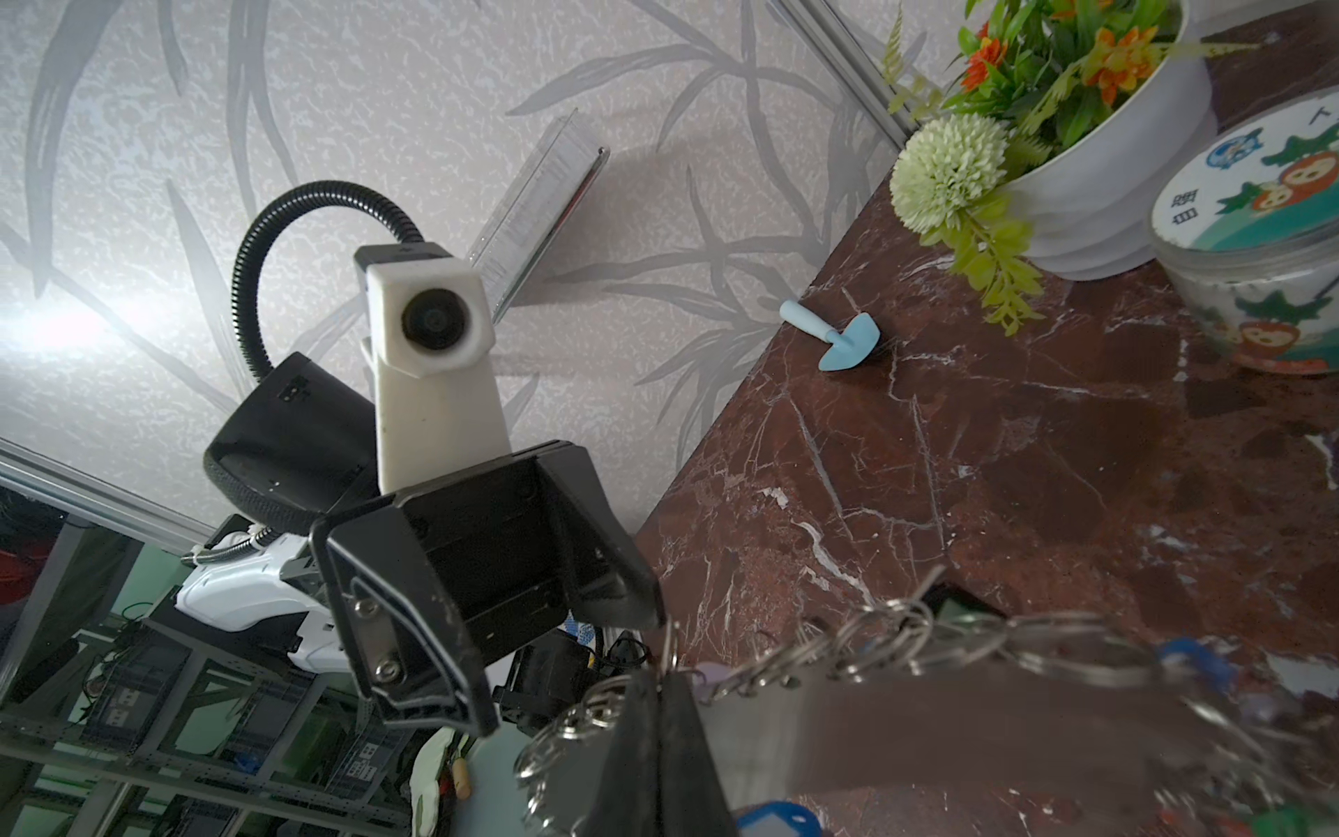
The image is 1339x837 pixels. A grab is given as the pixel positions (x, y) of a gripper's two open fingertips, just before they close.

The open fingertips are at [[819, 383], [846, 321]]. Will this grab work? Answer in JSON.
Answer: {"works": true}

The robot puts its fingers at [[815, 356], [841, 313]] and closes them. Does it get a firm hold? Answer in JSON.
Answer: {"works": true}

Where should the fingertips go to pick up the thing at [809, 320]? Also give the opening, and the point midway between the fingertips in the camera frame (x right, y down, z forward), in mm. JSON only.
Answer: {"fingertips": [[816, 359], [842, 312]], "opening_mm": 62, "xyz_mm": [212, -97, 563]}

